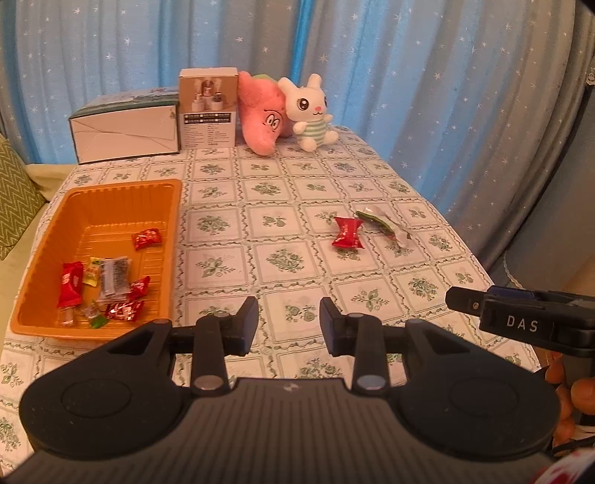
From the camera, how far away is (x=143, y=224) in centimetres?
41.9

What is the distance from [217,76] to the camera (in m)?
0.526

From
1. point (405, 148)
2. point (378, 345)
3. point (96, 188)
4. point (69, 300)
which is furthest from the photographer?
point (405, 148)

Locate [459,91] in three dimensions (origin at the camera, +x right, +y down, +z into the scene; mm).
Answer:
(612, -520, 763)

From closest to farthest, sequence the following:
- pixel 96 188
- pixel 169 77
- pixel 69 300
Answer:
pixel 69 300 → pixel 96 188 → pixel 169 77

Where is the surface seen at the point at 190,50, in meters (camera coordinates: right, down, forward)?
(-0.322, -0.597, 0.711)

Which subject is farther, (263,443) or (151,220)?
(151,220)

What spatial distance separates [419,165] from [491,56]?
559 mm

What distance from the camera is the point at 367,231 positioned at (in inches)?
18.87

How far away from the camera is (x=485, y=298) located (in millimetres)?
153

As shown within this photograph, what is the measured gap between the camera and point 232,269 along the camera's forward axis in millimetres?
384

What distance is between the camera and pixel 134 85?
75.7 centimetres

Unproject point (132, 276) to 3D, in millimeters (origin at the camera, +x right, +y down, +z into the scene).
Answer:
(-222, 58, 344)

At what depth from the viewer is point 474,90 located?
0.772 m

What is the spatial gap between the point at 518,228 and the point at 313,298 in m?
1.303

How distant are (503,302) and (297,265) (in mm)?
297

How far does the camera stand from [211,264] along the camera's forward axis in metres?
0.385

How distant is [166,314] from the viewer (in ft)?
0.806

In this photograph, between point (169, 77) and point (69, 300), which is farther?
point (169, 77)

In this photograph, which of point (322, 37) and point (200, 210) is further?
point (322, 37)

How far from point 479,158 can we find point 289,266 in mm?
1083

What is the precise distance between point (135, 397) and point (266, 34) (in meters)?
0.852

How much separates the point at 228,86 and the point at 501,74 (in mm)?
1008
